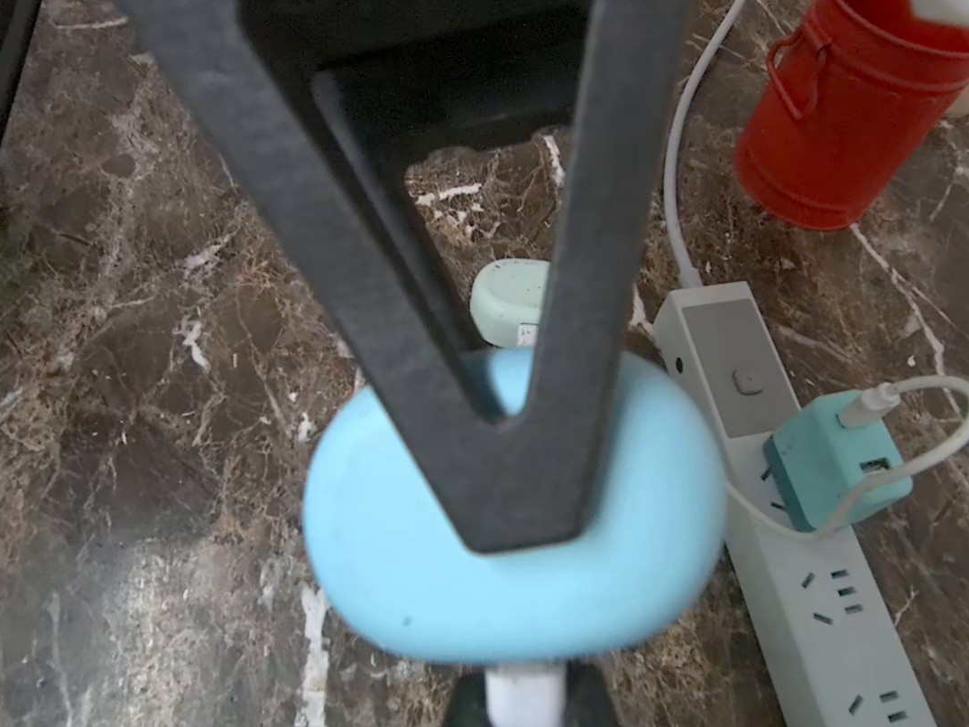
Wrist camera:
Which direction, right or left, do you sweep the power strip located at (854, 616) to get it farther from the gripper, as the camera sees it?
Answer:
right
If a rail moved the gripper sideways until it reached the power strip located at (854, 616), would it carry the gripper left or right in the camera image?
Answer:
right
